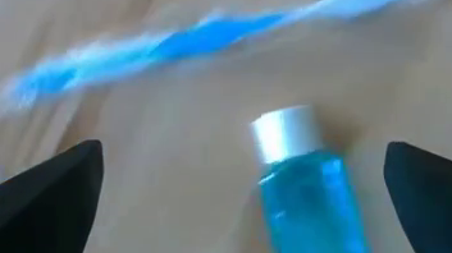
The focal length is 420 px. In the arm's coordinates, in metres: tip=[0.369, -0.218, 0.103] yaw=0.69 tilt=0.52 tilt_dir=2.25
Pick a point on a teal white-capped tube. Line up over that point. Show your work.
Teal white-capped tube: at (309, 201)
Where the gripper would land: (224, 163)
Error right in the image ≈ 0.035 m
Error up in the image ≈ -0.016 m
Image right, in the arm's axes = (cos(yaw), sin(yaw)) = (cos(0.69), sin(0.69)) = (0.771, 0.637)
Image up, in the arm's axes = (-sin(yaw), cos(yaw)) = (-0.637, 0.771)
Move = error right × image right + error up × image up = 0.035 × (0.771, 0.637) + (-0.016) × (-0.637, 0.771) = (0.037, 0.010) m
Target = tip + move = (0.369, -0.218) + (0.037, 0.010) = (0.406, -0.208) m
Distance to move = √(0.037² + 0.010²) = 0.038 m
Already lined up (within 0.02 m)? 0.038 ≥ 0.02, so no
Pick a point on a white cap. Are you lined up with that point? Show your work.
White cap: at (286, 132)
Where the gripper would land: (224, 163)
Error right in the image ≈ 0.025 m
Error up in the image ≈ 0.013 m
Image right, in the arm's axes = (cos(yaw), sin(yaw)) = (cos(0.69), sin(0.69)) = (0.771, 0.637)
Image up, in the arm's axes = (-sin(yaw), cos(yaw)) = (-0.637, 0.771)
Move = error right × image right + error up × image up = 0.025 × (0.771, 0.637) + 0.013 × (-0.637, 0.771) = (0.011, 0.026) m
Target = tip + move = (0.369, -0.218) + (0.011, 0.026) = (0.380, -0.192) m
Distance to move = √(0.011² + 0.026²) = 0.028 m
Lined up (within 0.02 m)? 0.028 ≥ 0.02, so no
